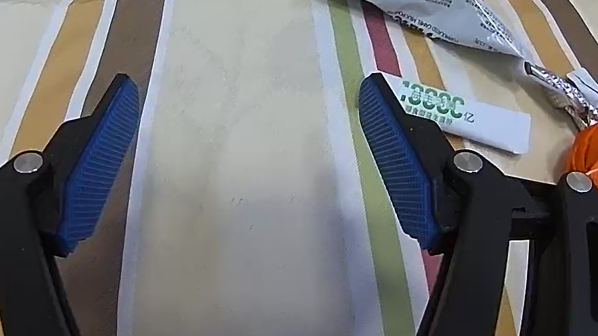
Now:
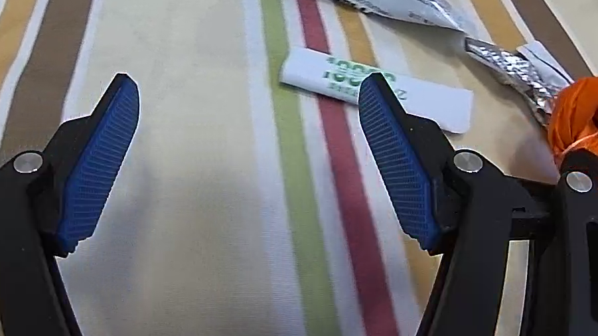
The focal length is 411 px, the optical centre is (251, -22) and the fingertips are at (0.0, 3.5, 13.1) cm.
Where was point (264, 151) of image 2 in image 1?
[342, 171]
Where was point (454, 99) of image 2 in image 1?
[514, 122]
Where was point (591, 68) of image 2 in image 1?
out of view
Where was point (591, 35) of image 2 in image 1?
out of view
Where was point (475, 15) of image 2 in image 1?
[528, 41]
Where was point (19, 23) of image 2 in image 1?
[82, 37]
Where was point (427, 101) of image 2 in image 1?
[489, 123]
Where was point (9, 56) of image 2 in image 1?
[73, 71]
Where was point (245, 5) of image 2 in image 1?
[317, 28]
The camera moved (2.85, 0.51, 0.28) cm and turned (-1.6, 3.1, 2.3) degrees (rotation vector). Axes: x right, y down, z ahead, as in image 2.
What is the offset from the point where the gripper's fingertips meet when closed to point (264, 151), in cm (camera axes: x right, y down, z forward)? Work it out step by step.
Match in image 1: (342, 171)
Lens distortion: too large to triangulate
Depth by eye ≈ 15.8 cm
Right of the camera ≈ 0.6 cm
Down from the camera ≈ 7.1 cm
Offset = (right, down, depth) - fingertips = (0.6, 7.1, 15.8) - (0.0, 3.5, 13.1) = (0.6, 3.6, 2.7) cm
Between the fingers? no
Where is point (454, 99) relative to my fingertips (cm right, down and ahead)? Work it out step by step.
Match in image 1: (514, 122)
Lens distortion: too large to triangulate
Depth by eye ≈ 16.3 cm
Right of the camera ≈ 9.2 cm
Down from the camera ≈ 5.5 cm
Offset = (right, down, depth) - fingertips = (9.2, 5.5, 16.3) - (0.0, 3.5, 13.1) = (9.2, 2.0, 3.2) cm
Between the fingers? no
